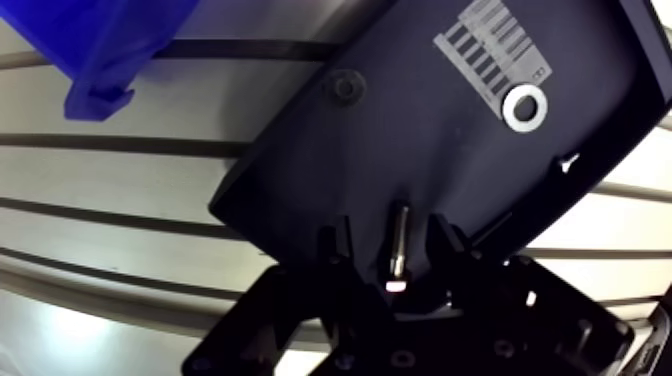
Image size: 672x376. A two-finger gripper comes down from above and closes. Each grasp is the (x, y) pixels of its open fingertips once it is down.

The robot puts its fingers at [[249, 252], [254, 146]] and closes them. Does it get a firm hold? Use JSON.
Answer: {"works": false, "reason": "finger_hits_object"}

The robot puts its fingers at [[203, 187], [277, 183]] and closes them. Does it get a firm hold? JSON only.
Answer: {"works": true}

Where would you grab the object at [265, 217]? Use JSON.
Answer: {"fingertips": [[221, 231], [288, 162]]}

